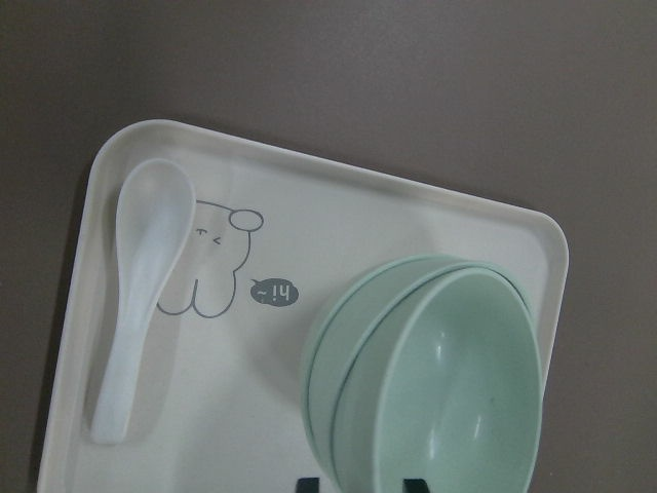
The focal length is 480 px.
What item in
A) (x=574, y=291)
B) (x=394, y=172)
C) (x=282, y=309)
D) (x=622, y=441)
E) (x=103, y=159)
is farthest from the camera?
(x=622, y=441)

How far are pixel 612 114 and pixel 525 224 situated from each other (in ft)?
0.383

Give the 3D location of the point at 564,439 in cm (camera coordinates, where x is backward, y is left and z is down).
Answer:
(-36.8, -18.2, 14.7)

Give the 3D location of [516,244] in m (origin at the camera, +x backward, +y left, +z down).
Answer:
(-0.334, -0.131, -0.003)

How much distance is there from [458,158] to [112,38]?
0.698 feet

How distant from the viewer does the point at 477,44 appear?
31.3 cm

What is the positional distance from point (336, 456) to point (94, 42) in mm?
228

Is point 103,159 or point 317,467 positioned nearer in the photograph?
point 103,159

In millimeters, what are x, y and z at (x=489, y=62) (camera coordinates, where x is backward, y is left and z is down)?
(-317, -106, -124)

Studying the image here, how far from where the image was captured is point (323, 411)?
0.217 meters

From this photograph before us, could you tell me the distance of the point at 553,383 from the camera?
0.360 metres

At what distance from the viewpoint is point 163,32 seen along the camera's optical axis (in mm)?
247

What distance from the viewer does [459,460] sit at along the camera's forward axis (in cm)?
26.8

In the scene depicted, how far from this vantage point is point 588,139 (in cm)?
35.2

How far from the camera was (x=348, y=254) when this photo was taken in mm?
289

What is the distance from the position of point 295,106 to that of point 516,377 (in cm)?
20.7

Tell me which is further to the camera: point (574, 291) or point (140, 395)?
point (574, 291)

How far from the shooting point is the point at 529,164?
335 millimetres

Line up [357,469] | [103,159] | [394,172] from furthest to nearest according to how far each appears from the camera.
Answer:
[394,172], [103,159], [357,469]

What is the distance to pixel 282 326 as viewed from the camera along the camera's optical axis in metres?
0.277

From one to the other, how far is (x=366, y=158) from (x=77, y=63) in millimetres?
162

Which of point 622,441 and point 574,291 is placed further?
point 622,441

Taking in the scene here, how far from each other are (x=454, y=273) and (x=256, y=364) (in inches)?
4.79
